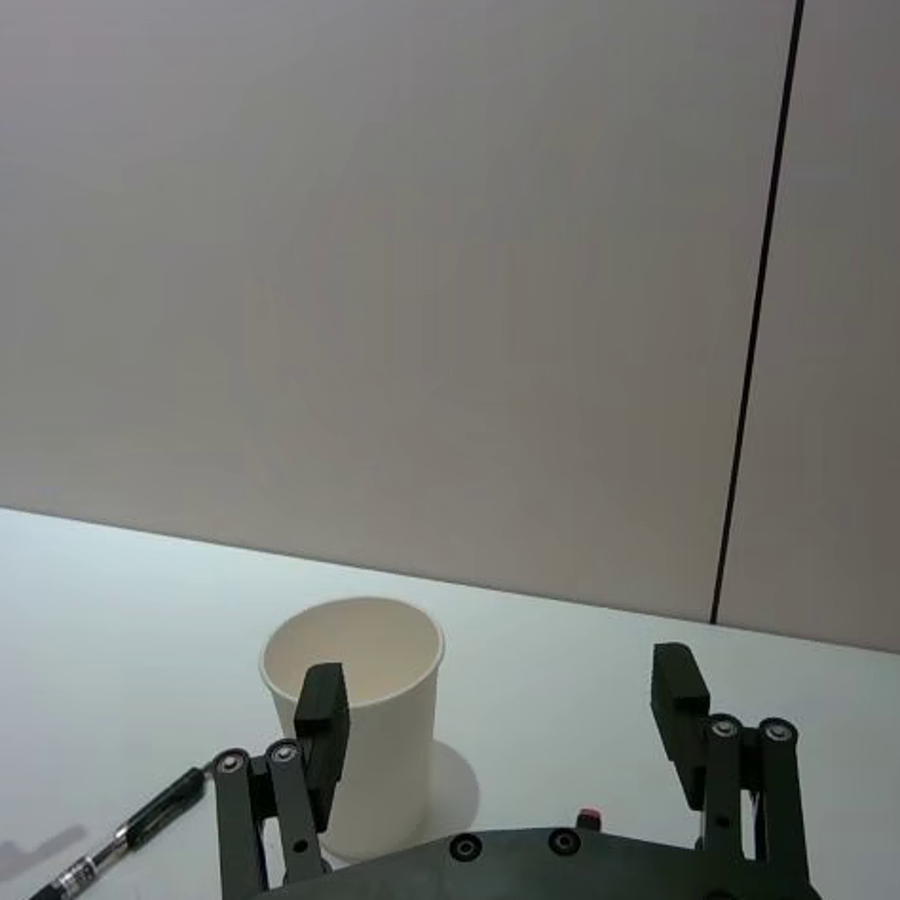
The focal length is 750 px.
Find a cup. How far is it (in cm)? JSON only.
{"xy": [382, 705], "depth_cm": 32.7}
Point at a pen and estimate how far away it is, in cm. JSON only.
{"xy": [135, 843], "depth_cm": 39.4}
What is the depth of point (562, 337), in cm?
50.8
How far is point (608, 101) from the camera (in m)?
0.444
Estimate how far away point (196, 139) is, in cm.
52.8
